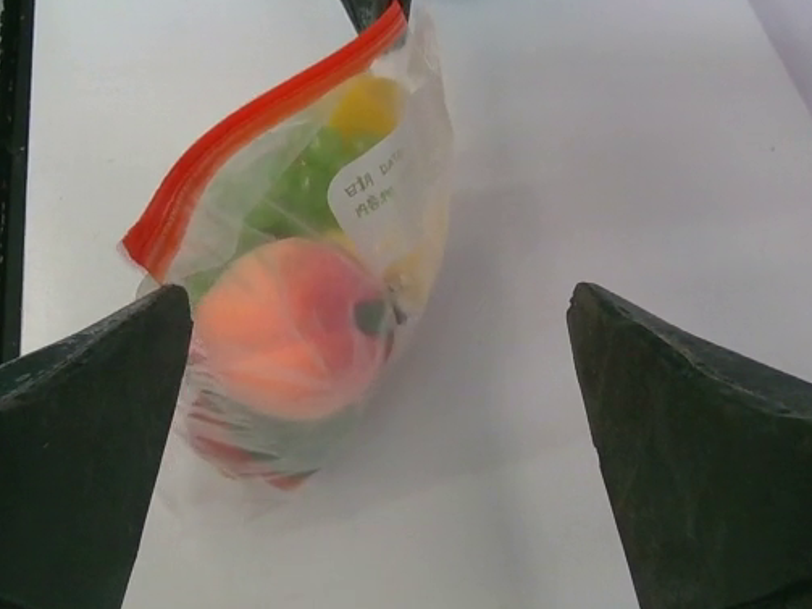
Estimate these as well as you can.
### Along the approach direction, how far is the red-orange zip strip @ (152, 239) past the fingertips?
~4.0 centimetres

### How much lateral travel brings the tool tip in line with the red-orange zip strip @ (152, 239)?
7.1 centimetres to the left

